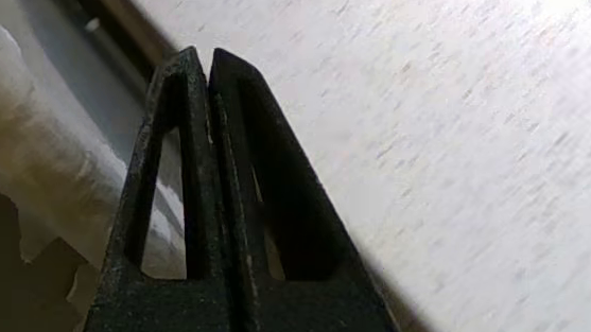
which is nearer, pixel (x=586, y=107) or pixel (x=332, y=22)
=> Pixel (x=586, y=107).
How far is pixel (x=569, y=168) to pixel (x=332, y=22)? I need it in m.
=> Around 0.181m.
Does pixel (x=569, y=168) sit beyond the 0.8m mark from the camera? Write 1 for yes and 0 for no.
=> 0
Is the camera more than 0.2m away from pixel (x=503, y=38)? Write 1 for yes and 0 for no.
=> 1
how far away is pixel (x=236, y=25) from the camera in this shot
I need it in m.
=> Around 0.511m.
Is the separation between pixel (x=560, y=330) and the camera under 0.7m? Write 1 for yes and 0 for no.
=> 1
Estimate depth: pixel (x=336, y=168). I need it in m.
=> Around 0.411m.
